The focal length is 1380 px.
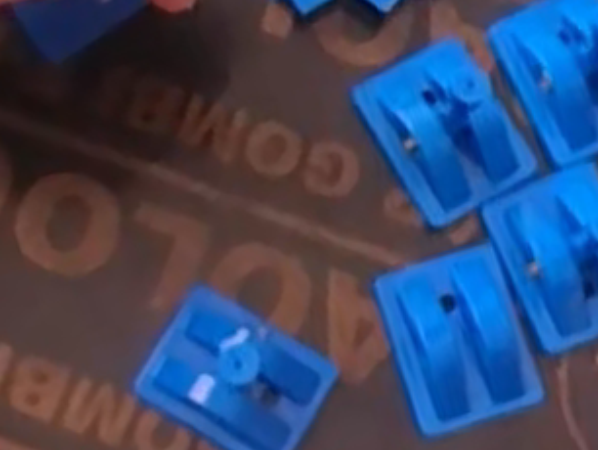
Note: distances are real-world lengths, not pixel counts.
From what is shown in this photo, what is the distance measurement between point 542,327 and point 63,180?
0.439ft

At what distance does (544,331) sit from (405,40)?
8.9 cm

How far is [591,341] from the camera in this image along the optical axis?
36.7cm

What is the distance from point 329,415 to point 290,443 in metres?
0.013

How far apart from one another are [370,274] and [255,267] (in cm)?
3.1

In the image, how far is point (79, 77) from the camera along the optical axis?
37.9 cm

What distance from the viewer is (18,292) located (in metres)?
0.365

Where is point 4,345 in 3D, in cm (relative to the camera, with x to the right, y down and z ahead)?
(-7.7, 3.2, 36.2)

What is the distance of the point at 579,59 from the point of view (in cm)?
37.7

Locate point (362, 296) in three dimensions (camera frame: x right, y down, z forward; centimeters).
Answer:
(1.7, 1.9, 37.0)

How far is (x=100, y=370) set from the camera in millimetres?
361

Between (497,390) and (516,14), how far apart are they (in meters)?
0.103

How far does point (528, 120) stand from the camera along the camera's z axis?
384 millimetres

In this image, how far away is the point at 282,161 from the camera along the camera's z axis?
376 mm

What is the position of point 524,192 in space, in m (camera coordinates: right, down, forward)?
(0.061, -0.009, 0.372)

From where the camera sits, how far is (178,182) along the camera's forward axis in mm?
373

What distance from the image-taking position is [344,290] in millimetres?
369

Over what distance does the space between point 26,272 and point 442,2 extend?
136 mm
